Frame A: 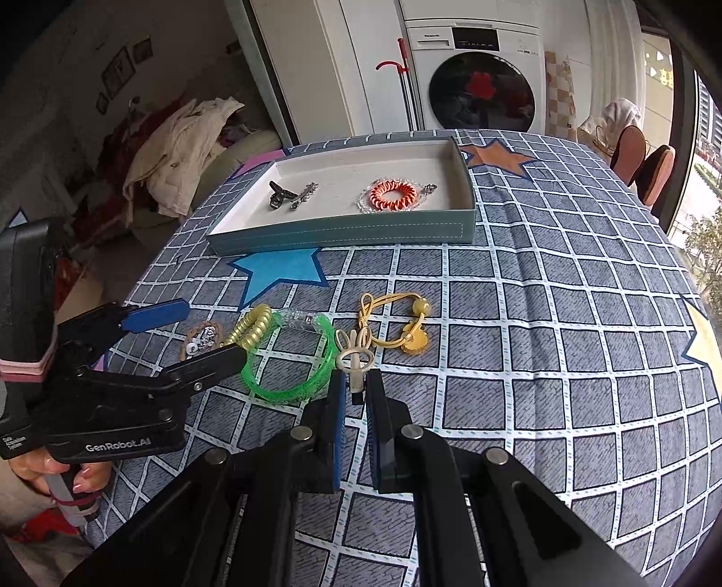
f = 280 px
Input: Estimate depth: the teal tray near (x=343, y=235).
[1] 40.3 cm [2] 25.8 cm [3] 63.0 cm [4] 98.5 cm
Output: 2
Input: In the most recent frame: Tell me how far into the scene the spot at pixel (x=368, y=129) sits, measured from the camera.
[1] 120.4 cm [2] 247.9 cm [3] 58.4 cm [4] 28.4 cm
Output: 1
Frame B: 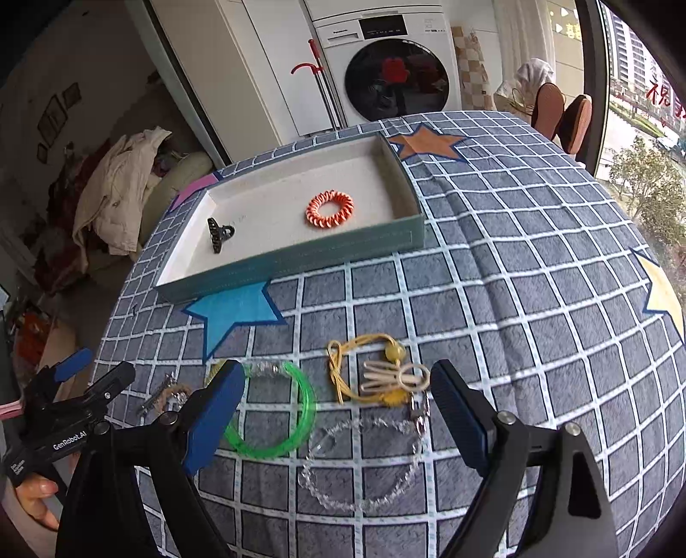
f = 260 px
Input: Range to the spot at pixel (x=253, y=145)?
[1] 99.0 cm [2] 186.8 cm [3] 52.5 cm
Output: 1
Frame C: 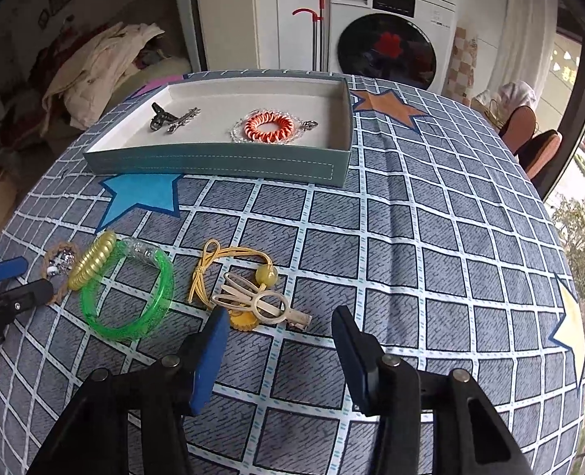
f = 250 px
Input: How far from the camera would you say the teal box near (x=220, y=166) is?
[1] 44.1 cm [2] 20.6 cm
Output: 2
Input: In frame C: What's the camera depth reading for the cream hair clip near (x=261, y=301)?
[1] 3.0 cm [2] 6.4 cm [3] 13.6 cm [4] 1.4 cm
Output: 3
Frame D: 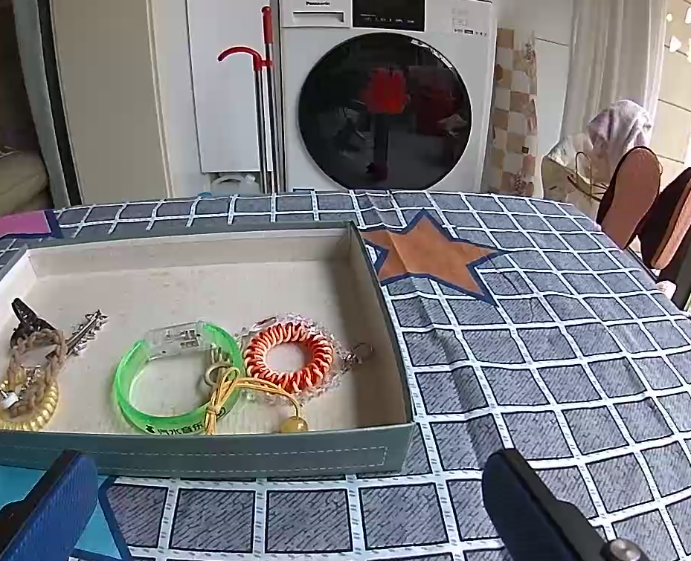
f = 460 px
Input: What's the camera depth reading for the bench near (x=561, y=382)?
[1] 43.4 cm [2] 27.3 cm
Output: 2
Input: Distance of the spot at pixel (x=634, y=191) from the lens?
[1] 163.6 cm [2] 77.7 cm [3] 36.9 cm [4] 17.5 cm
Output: 2
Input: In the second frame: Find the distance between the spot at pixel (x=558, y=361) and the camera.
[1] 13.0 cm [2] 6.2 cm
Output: 1
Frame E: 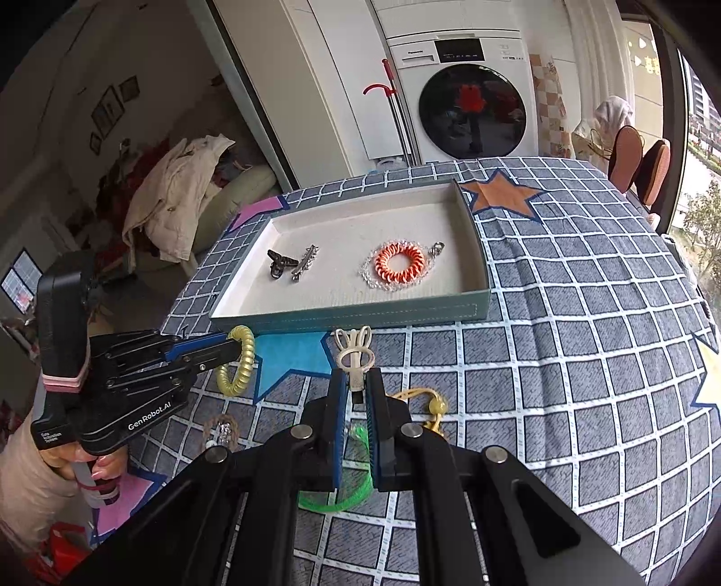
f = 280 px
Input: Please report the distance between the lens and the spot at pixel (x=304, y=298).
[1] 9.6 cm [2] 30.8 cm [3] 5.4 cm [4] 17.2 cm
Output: 2
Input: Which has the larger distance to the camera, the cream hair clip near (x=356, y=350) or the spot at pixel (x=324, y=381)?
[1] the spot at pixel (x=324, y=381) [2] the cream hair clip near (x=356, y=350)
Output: 1
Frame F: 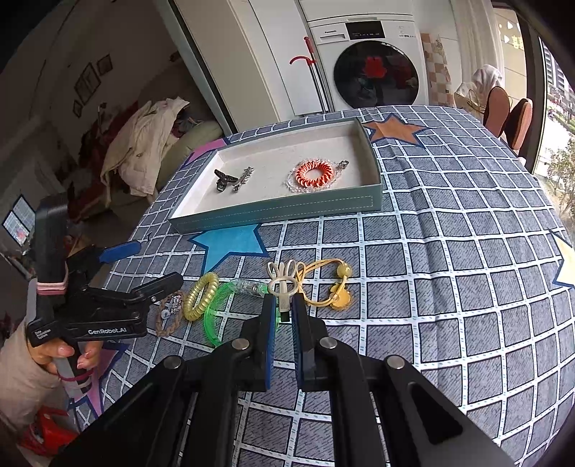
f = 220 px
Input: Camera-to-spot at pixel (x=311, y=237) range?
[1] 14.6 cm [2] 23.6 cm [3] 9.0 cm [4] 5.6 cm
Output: 2
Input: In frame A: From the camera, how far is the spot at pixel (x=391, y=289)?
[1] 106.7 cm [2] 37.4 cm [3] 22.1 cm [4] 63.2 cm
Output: 3
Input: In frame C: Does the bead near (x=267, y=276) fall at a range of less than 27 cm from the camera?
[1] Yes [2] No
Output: 1
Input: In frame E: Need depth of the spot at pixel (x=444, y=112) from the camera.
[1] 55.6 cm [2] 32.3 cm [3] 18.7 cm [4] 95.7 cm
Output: 4
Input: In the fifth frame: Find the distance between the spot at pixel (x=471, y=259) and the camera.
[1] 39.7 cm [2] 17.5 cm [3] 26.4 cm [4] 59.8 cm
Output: 3
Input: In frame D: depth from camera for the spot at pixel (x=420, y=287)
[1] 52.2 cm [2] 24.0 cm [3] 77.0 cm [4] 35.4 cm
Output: 4
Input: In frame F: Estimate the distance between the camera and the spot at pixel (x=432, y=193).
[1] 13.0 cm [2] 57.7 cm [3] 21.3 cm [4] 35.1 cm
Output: 3
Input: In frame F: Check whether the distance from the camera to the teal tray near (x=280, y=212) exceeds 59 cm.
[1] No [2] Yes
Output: 1
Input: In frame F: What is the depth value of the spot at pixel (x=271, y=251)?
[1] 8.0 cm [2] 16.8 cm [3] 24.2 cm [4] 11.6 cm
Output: 3
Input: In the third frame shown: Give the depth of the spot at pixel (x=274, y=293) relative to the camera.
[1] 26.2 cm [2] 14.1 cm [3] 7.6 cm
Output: 2
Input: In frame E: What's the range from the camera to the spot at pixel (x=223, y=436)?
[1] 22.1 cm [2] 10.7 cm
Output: 1
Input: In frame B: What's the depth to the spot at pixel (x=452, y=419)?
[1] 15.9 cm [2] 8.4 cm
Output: 2
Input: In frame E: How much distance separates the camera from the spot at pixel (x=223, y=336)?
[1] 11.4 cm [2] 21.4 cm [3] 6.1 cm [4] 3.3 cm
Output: 2
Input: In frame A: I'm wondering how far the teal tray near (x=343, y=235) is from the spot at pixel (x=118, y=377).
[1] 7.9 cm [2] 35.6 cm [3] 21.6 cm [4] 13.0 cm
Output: 3
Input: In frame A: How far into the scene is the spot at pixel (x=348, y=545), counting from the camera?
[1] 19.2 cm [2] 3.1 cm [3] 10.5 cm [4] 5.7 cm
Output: 3
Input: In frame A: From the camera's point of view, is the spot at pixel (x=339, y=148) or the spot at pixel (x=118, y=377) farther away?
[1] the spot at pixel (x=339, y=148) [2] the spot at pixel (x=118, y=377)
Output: 1
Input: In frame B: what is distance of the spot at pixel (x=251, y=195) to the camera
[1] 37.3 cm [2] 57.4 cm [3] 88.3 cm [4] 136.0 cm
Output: 1
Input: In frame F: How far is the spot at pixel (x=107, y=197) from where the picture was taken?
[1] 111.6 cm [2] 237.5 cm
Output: 1
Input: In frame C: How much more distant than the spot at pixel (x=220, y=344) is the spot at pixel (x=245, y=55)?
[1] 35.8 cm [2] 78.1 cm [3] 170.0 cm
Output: 2
